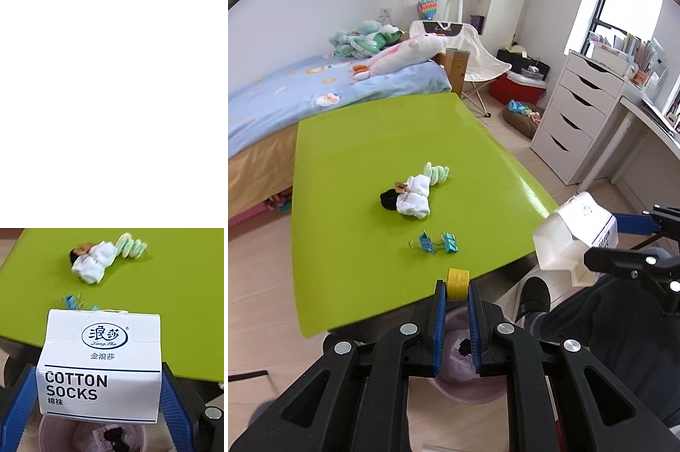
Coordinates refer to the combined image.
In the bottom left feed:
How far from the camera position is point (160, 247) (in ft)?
1.143

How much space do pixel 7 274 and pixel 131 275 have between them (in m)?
0.217

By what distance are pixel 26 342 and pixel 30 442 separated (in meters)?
0.444

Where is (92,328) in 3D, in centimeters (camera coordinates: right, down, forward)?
(-1.1, -0.6, 12.6)

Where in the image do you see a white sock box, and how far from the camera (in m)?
[100, 368], 0.115 m

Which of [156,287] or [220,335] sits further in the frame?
[156,287]

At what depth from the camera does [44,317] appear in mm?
318

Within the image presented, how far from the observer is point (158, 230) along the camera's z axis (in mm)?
366

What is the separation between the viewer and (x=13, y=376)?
2.046 feet

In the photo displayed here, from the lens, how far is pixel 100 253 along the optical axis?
31.3cm

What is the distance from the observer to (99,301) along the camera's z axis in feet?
1.045

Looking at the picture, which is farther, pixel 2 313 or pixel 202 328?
pixel 2 313

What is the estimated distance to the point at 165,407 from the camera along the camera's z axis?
10.3cm

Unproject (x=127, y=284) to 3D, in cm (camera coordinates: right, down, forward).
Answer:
(2.3, -7.9, 32.5)

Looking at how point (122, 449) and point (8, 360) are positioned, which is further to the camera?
point (8, 360)

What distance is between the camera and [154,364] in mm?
116

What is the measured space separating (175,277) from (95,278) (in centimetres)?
11.8

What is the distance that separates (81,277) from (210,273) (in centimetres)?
19.4
